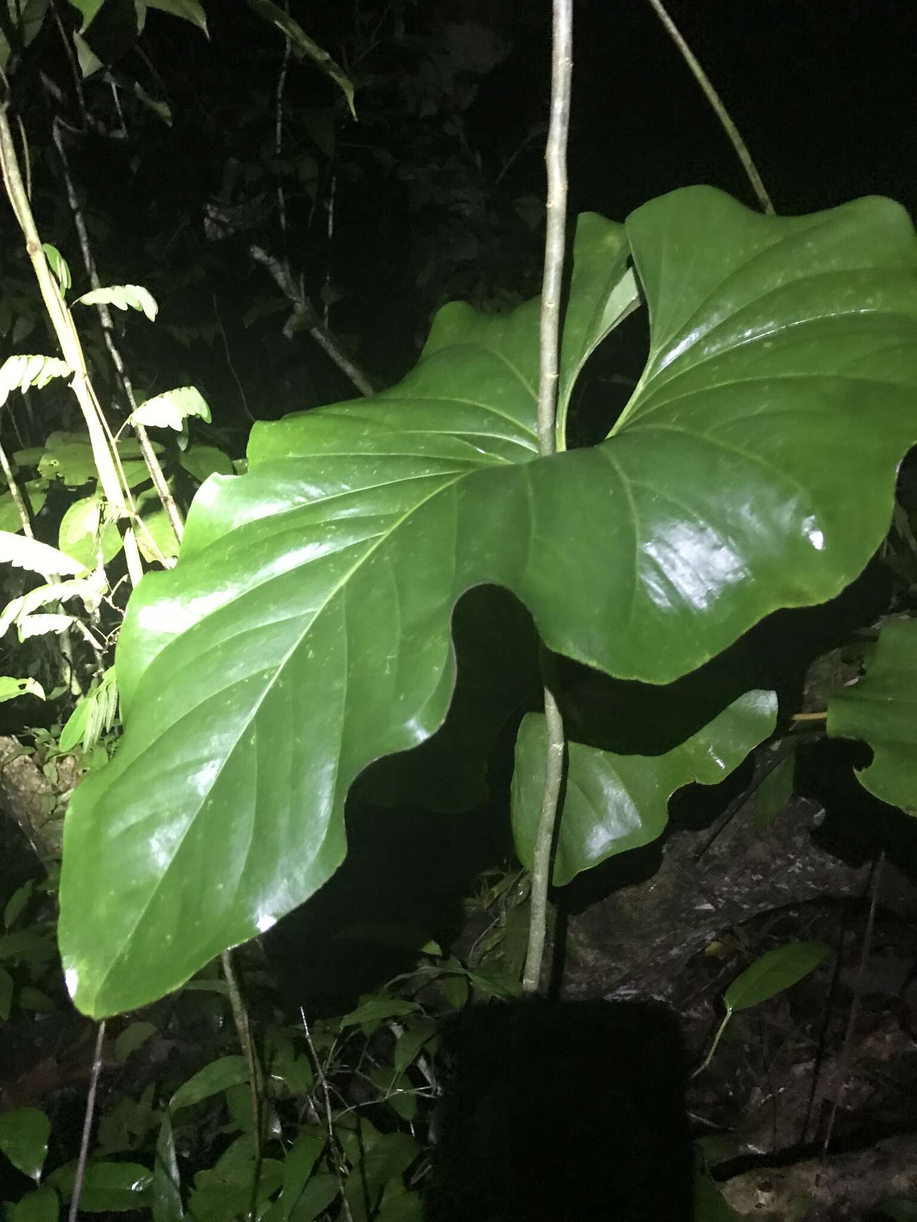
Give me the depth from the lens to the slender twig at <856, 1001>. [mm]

862 millimeters.

